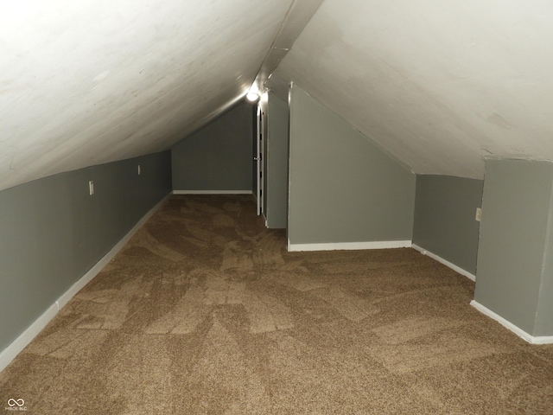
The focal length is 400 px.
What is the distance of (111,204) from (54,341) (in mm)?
1995

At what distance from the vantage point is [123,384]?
1948 millimetres

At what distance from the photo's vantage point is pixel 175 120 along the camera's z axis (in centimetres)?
407

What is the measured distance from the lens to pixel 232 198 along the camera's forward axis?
8258 millimetres

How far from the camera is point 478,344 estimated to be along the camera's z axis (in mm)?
2393

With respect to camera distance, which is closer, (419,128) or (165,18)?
(165,18)

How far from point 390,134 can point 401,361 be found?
216 cm

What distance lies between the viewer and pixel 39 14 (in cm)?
91

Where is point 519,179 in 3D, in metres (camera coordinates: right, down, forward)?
(1.54, -0.18, 2.50)

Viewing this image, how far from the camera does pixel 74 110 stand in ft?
5.43

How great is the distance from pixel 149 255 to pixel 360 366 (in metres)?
2.70

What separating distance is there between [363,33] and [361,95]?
100 cm

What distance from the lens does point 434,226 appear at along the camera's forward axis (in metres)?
4.12

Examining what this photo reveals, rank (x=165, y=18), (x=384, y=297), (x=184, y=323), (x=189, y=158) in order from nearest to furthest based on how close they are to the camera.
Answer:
(x=165, y=18), (x=184, y=323), (x=384, y=297), (x=189, y=158)

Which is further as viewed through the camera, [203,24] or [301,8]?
[301,8]

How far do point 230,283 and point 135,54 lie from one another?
2246mm

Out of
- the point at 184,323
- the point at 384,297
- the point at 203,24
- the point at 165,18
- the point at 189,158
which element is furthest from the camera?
the point at 189,158

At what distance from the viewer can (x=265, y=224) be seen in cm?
561

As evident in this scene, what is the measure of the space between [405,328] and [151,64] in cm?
217

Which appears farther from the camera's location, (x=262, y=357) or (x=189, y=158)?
(x=189, y=158)

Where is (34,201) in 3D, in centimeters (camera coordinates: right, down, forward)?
(-149, -4, 243)

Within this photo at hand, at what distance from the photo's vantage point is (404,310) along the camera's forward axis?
287 centimetres

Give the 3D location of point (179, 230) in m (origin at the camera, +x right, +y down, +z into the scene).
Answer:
(-1.29, 0.30, 5.26)
